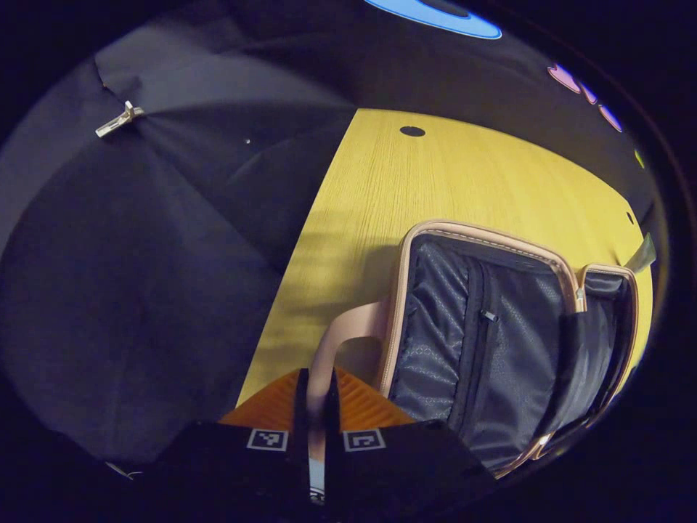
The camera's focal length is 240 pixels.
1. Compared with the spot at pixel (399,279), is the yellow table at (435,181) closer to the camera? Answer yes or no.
No.
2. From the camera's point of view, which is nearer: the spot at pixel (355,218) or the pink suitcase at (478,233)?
Between the spot at pixel (355,218) and the pink suitcase at (478,233), the lens is nearest to the pink suitcase at (478,233).
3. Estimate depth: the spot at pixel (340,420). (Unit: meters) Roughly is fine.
Measured from the camera, the spot at pixel (340,420) is 0.08 meters away.
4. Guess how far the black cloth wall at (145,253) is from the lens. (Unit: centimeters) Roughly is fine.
Along the camera's viewing axis, the black cloth wall at (145,253) is 28 centimeters out.
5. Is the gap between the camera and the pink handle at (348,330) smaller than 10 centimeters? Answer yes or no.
No.
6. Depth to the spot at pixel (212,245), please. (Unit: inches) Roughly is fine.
The camera sees the spot at pixel (212,245) at a depth of 15 inches.
